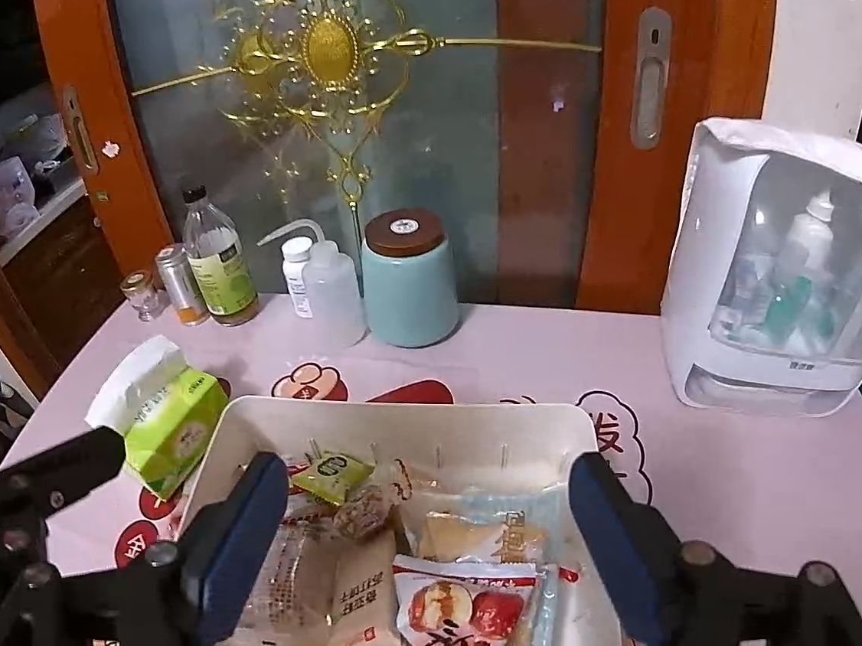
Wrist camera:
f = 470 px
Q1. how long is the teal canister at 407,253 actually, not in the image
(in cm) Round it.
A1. That's around 16 cm.

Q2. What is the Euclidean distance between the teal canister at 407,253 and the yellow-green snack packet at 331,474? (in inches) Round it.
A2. roughly 9 in

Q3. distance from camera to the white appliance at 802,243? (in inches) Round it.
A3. It's about 13 in away.

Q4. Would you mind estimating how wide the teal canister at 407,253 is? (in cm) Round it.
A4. Looks like 10 cm.

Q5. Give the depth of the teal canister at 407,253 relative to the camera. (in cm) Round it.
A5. 47 cm or so.

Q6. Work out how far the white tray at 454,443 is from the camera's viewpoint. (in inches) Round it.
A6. It's about 16 in away.

